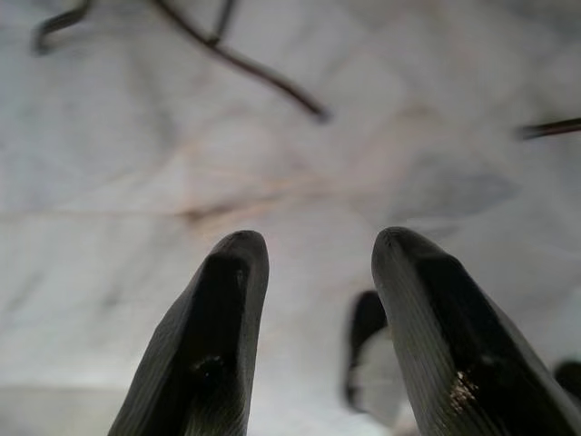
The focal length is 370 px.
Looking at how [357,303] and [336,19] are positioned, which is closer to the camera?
[357,303]

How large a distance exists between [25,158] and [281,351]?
0.694 meters

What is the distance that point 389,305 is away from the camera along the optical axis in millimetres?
90

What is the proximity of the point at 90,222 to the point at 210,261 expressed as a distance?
787 mm

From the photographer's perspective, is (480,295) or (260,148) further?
(260,148)

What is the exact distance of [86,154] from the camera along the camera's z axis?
783mm

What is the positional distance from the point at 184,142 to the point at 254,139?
0.147m

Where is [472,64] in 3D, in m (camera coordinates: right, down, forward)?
(0.376, -0.320, 0.780)

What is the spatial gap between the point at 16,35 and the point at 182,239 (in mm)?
658

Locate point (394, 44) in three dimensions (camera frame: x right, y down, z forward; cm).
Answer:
(21.3, -36.8, 78.7)

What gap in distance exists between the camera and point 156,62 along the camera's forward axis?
80.0cm

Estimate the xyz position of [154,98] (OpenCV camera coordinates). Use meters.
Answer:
(-0.299, -0.251, 0.786)

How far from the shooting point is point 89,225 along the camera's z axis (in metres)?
0.753

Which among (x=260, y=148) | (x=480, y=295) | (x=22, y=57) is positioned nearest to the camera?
(x=480, y=295)

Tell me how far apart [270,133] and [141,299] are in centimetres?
40.0

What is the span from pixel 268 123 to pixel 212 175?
0.502 ft

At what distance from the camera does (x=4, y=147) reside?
2.667 ft

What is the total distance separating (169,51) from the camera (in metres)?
0.801

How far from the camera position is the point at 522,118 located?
2.512 ft

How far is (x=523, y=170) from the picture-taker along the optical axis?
0.754m

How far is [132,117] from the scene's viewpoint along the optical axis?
30.86 inches

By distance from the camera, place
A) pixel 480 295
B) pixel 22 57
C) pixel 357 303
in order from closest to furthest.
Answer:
pixel 480 295 → pixel 357 303 → pixel 22 57

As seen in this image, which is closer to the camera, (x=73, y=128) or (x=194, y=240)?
(x=194, y=240)
